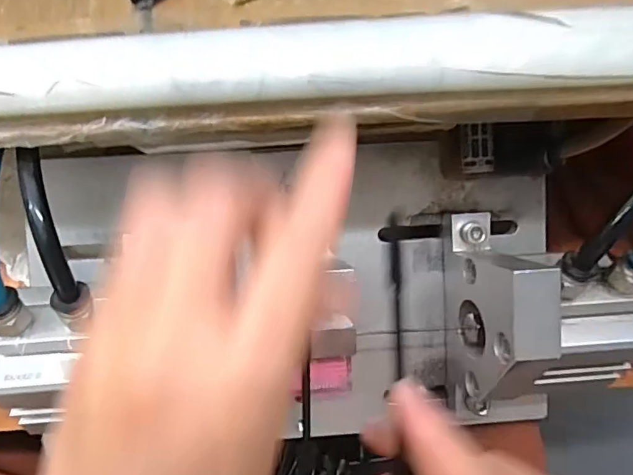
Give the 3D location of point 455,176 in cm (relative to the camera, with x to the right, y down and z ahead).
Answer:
(7.3, -3.3, 26.4)

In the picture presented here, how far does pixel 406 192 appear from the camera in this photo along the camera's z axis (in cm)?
26.2

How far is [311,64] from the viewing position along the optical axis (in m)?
0.161

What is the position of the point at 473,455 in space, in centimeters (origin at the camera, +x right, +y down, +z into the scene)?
(4.5, 6.4, 14.9)

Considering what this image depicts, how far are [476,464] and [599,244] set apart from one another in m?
0.105

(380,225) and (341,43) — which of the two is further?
(380,225)

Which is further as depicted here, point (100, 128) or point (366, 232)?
point (366, 232)

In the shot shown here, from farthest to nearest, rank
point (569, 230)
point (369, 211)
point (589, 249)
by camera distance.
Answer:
point (569, 230)
point (369, 211)
point (589, 249)

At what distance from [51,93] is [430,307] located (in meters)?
0.210

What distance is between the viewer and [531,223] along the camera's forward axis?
27.5cm

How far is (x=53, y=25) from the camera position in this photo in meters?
0.170

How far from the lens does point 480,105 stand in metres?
0.178

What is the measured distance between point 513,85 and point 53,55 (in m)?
0.157

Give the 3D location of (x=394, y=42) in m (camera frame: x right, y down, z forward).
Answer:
(0.026, -0.066, 0.164)

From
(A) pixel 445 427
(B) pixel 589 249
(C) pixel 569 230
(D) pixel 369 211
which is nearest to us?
(A) pixel 445 427

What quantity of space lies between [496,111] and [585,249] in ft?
0.230

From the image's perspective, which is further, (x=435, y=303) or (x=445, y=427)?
(x=435, y=303)

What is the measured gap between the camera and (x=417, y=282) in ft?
0.880

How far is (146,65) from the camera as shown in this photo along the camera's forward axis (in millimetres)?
156

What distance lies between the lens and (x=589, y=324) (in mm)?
227

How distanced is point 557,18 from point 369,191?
11.6 centimetres

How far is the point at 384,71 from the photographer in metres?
0.164

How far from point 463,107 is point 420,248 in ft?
0.338
